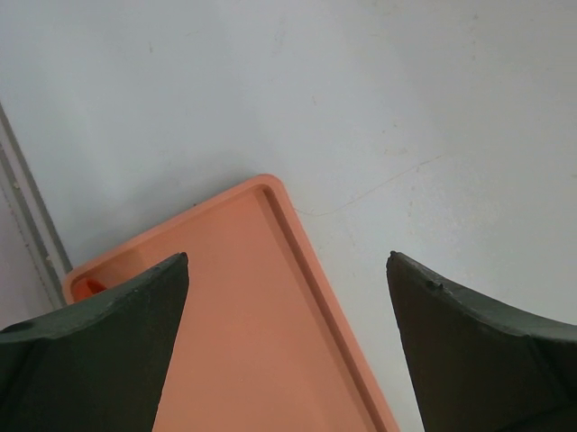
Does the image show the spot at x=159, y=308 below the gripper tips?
Yes.
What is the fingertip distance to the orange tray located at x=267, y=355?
The fingertips are 23.0 cm from the orange tray located at x=267, y=355.
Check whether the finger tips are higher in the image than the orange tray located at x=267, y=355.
Yes.
